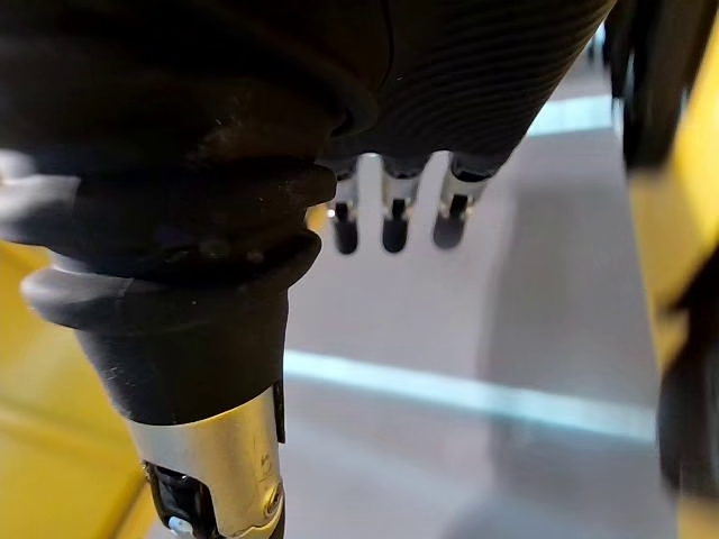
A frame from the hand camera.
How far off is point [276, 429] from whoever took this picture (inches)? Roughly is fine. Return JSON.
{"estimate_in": 3}
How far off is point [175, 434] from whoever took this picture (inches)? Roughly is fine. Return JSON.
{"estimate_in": 3}
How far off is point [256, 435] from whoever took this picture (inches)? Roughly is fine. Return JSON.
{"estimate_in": 3}
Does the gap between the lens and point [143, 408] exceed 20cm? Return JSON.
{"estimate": false}
